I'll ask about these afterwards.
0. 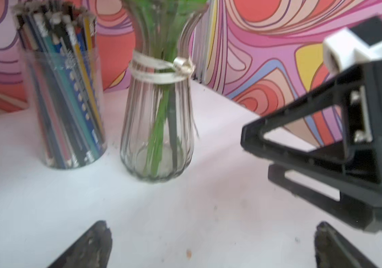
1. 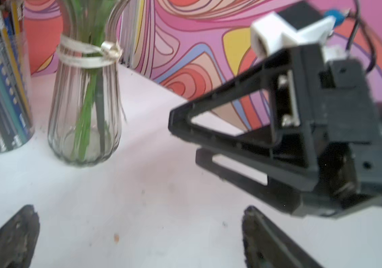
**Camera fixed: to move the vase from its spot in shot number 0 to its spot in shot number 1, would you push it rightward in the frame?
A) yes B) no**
B)

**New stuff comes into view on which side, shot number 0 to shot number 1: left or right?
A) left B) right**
B)

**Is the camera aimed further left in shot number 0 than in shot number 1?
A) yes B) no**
A)

